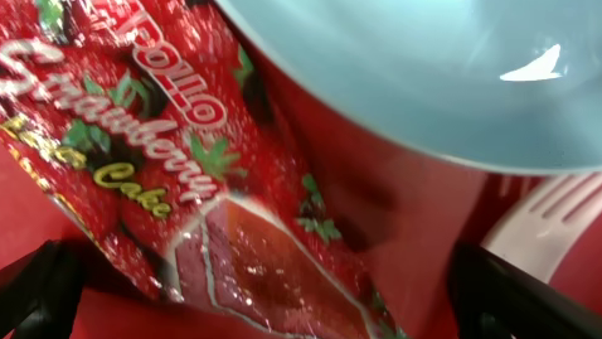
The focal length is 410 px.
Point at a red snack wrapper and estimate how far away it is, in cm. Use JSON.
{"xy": [79, 40], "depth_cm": 7.9}
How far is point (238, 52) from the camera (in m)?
0.083
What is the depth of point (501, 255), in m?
0.109
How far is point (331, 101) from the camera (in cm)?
8.4
